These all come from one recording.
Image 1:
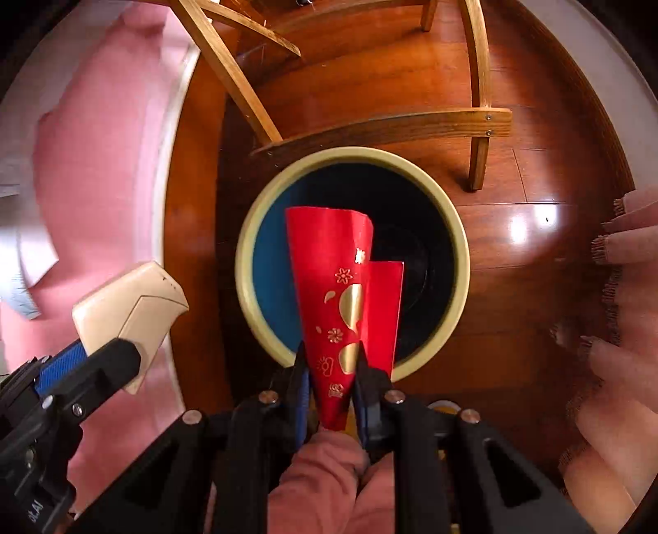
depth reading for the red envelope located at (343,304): 9.3cm
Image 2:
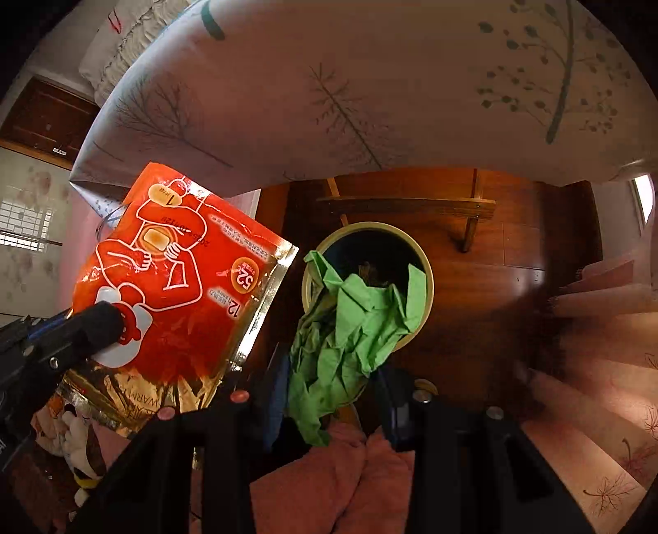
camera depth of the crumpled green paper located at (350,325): 8.9cm
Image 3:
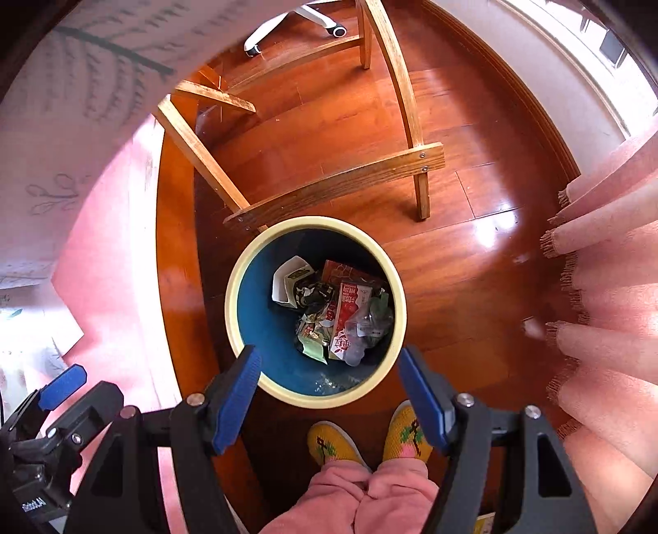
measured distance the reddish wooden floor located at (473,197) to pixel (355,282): 32.3cm
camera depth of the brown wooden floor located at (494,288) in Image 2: 53.3cm
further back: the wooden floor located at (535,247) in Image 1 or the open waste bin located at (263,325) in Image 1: The wooden floor
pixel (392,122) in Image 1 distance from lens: 27.0cm
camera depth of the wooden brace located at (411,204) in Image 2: 48.8cm
